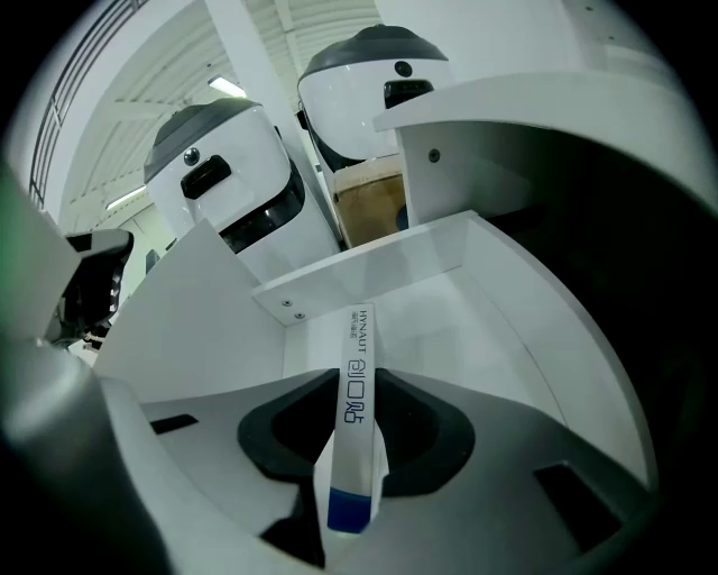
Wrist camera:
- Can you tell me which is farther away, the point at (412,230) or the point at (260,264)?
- the point at (260,264)
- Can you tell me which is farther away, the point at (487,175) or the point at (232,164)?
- the point at (232,164)
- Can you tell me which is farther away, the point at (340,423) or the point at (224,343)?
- the point at (224,343)
